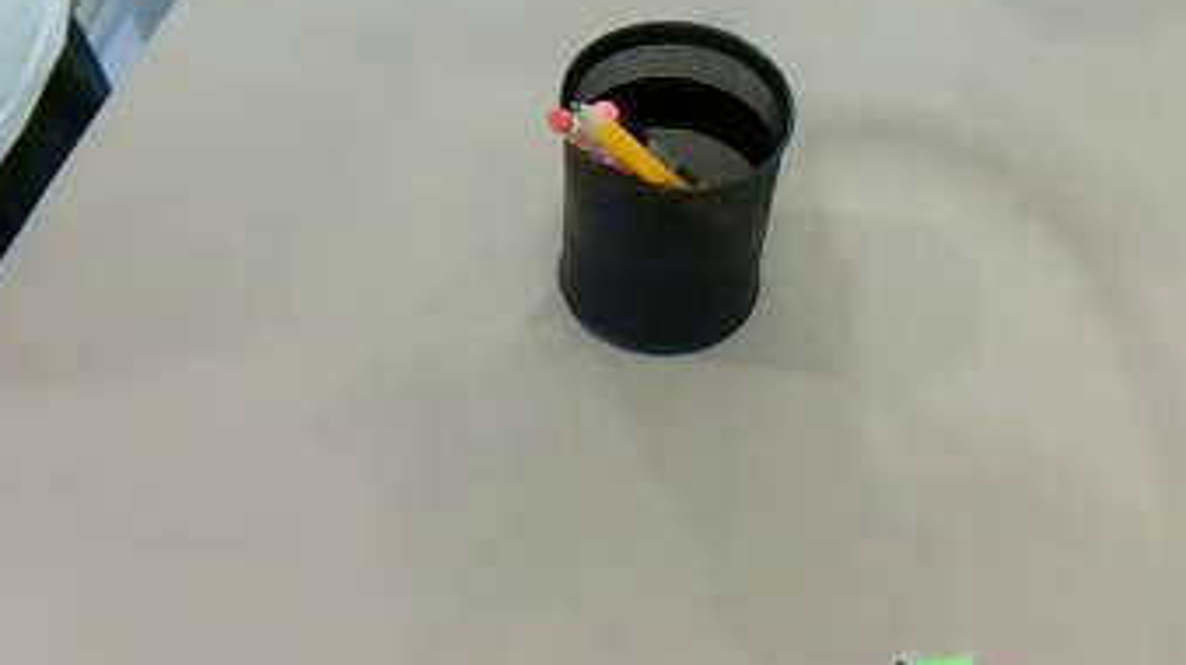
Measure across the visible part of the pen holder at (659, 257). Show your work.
True size ≈ 12.6 cm
Edge pixels: (676, 22), (676, 351)
Apparent size = 351 − 22 = 329 px
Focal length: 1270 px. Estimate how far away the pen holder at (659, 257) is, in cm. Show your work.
Depth = focal length × true size / apparent size = 1270 × 12.6 / 329 = 48.6 cm
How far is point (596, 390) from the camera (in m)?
0.49
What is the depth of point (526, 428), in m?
0.48
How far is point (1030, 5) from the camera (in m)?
0.61
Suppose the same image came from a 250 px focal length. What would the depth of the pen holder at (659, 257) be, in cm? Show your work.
Depth = focal length × true size / apparent size = 250 × 12.6 / 329 = 9.6 cm
